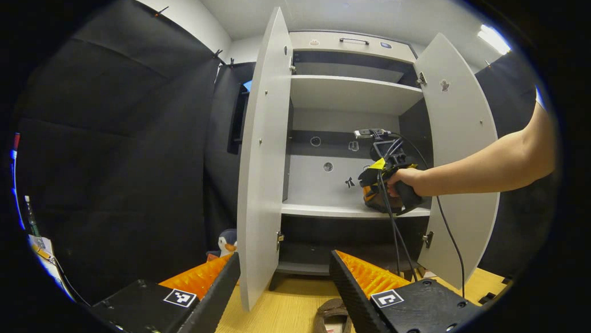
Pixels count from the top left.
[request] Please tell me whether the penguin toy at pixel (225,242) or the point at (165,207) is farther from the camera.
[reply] the point at (165,207)
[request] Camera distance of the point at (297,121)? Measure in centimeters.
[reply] Maybe 75 centimetres.
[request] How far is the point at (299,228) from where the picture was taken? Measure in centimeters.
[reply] Roughly 68 centimetres.
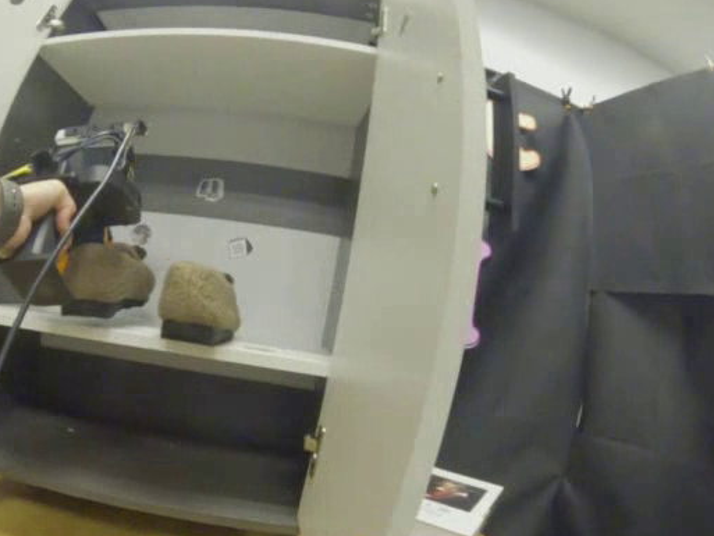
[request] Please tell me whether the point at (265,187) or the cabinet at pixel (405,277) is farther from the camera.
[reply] the point at (265,187)
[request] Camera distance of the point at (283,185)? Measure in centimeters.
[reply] Maybe 74 centimetres.
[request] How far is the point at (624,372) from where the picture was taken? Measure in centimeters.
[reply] Roughly 98 centimetres.
